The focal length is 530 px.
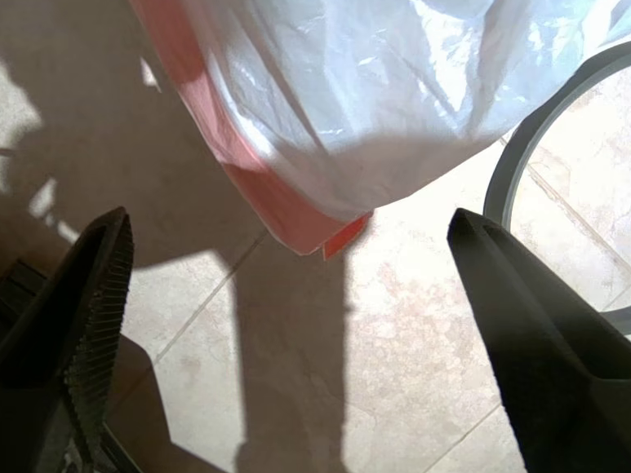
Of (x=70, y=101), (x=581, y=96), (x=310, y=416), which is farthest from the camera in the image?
(x=310, y=416)

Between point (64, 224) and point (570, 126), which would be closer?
point (64, 224)

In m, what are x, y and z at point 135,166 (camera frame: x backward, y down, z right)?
(-0.375, -0.051, -0.134)

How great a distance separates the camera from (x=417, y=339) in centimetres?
48.8

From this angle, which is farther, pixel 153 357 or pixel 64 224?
pixel 153 357

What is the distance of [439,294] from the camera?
18.66 inches

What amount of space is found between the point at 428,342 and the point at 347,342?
0.250 ft

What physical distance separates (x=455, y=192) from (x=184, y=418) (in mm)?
310

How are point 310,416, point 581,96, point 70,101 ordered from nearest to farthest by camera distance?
point 70,101, point 581,96, point 310,416

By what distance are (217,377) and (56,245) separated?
0.180 m

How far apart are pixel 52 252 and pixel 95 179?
69mm

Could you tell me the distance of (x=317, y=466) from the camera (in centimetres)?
52.2

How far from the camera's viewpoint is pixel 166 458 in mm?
481

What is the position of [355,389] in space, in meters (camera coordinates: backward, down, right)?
(-0.495, 0.143, 0.036)

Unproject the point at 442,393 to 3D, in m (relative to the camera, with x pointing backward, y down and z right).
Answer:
(-0.518, 0.152, 0.121)

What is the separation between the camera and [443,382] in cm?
51.3

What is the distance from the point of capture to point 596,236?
0.485 meters

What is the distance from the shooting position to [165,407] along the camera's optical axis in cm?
45.8

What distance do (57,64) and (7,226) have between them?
12.7 centimetres

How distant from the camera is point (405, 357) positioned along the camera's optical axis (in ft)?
1.616

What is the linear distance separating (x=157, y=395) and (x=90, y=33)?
30.2cm

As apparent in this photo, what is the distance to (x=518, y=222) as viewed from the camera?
0.463 meters
